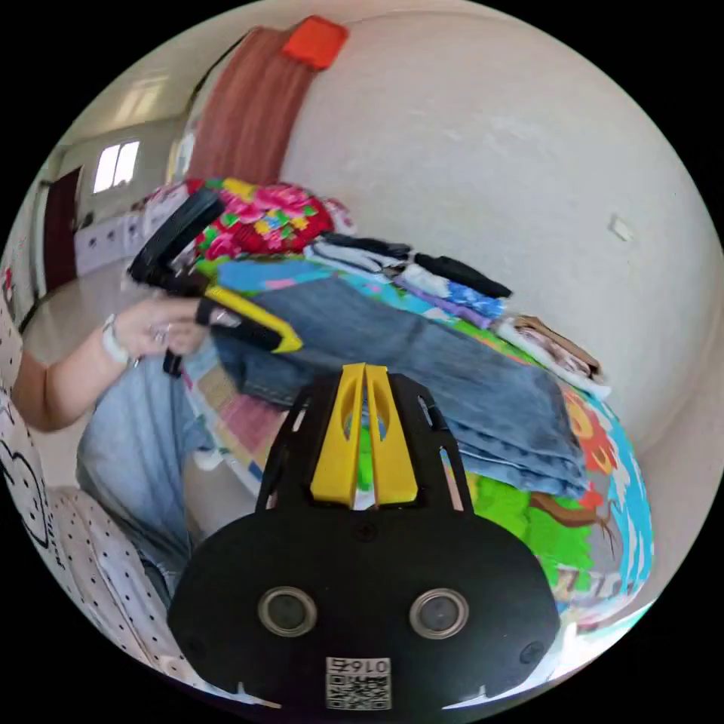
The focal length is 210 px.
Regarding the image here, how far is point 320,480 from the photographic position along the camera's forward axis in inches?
2.46

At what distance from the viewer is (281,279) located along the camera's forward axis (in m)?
0.676

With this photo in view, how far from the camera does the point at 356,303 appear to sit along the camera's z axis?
1.800ft

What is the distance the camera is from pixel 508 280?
1.015 meters

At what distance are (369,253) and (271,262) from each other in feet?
1.473

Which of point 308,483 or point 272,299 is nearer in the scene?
point 308,483

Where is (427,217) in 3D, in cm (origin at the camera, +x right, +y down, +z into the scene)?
(41.2, -95.2, 108.7)

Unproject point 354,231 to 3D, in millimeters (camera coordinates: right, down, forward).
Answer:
(-56, -976, 1315)

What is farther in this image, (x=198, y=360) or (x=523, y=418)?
(x=198, y=360)

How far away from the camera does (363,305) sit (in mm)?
552

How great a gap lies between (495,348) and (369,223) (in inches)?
47.75

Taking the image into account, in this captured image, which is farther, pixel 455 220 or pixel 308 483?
pixel 455 220

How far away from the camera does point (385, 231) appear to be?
4.136 feet

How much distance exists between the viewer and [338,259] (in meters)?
0.964

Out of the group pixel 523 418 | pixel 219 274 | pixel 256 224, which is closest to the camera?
pixel 523 418

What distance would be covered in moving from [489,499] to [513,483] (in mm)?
44

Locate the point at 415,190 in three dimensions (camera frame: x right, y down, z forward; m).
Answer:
(0.339, -1.134, 1.028)

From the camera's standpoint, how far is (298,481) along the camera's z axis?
0.201 ft

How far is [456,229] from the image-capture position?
103.8 centimetres

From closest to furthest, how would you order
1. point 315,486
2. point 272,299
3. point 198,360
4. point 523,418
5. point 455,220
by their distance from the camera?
point 315,486 < point 523,418 < point 198,360 < point 272,299 < point 455,220

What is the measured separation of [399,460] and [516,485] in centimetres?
30.8

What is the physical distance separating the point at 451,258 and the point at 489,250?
243 mm

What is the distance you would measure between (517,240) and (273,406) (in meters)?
1.425
